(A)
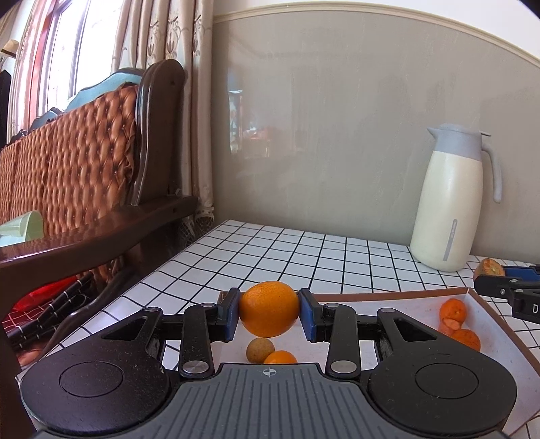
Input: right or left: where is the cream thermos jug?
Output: right
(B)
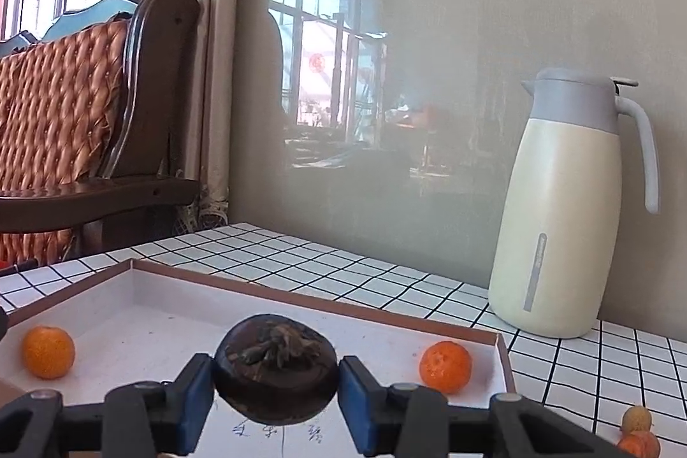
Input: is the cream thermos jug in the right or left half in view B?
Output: right
